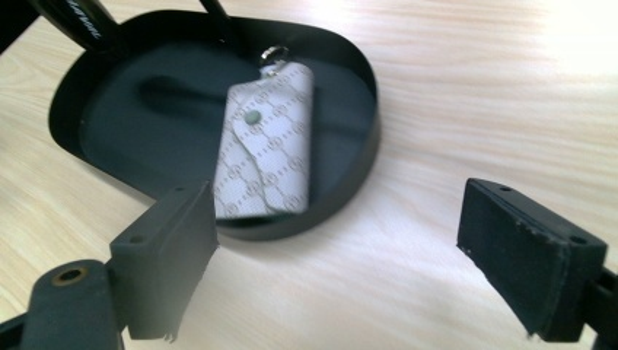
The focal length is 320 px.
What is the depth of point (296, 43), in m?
0.241
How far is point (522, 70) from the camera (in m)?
0.194
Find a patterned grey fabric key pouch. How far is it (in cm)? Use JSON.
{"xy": [264, 149], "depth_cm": 18.6}
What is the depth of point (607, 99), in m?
0.172
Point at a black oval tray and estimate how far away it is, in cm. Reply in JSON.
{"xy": [357, 171], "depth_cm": 17.4}
